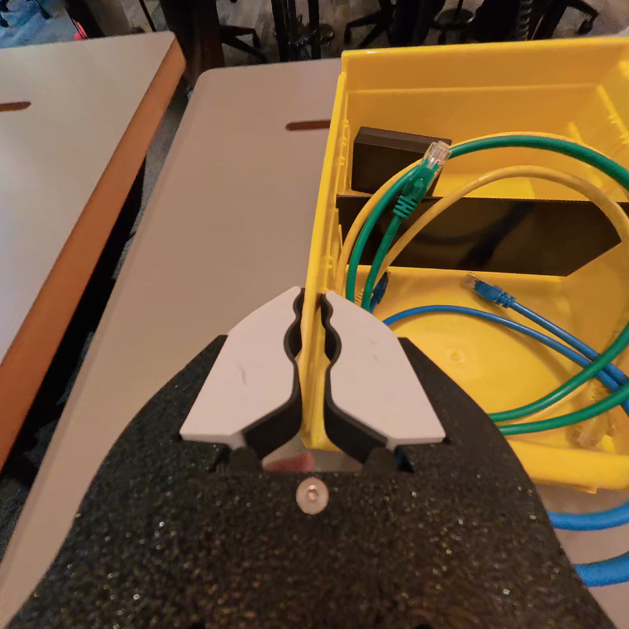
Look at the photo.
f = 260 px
In this image, the depth of the spot at (x=258, y=60) is roughly 179.3 centimetres.
In the real scene, the spot at (x=114, y=238) and the spot at (x=258, y=60) are separated by 222.5 centimetres, point to point.
The straight-line distance between the spot at (x=496, y=162) and the spot at (x=347, y=38) is 234.2 centimetres.
The estimated distance from the spot at (x=258, y=96) to the spot at (x=354, y=181) is 24.8 centimetres.
The camera is separated from the spot at (x=211, y=558) by 4.2 centimetres.
